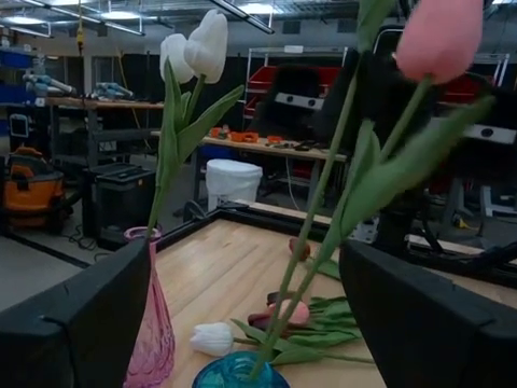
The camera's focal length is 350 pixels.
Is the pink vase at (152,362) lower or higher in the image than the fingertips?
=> Lower.
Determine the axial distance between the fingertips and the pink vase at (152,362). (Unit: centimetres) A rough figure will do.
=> 16 centimetres.
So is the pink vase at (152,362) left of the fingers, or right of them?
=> Left.
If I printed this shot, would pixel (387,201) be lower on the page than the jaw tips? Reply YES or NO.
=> NO.
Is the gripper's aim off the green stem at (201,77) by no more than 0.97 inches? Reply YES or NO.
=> NO.
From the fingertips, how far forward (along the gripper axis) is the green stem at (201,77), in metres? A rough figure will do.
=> 0.17 metres.
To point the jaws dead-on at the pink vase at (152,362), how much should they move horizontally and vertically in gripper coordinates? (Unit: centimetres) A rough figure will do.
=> Left 7 centimetres, down 21 centimetres.
